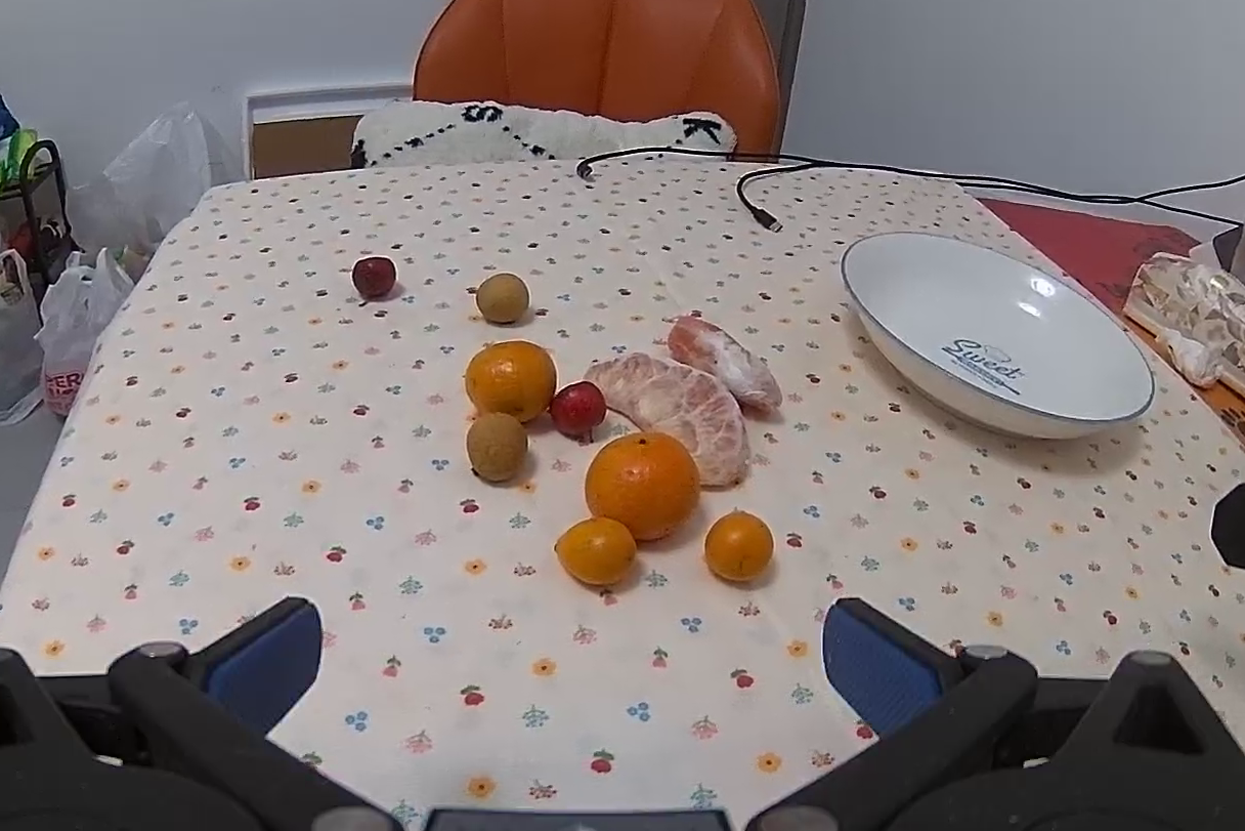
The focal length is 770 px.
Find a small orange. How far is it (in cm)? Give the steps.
Position in the image: (643, 476)
Endpoints: (596, 453), (693, 511)
Size in the image = √((693 − 596)² + (511 − 453)²) = 113 px
Actual size ≈ 4.2 cm
Distance from the camera = focal length × actual size ÷ size in the image = 770 × 4.2 ÷ 113 = 28.6 cm
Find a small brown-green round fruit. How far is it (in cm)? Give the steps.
Position in the image: (495, 445)
Endpoints: (496, 413), (496, 482)
Size in the image = 482 − 413 = 69 px
Actual size ≈ 2.7 cm
Distance from the camera = focal length × actual size ÷ size in the image = 770 × 2.7 ÷ 69 = 30.1 cm
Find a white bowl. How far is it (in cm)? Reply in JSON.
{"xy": [1001, 343], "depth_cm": 42.6}
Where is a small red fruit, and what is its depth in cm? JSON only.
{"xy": [376, 274], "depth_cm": 40.6}
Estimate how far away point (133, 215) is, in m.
1.378
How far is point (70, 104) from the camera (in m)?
1.403
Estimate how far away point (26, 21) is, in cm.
123.8
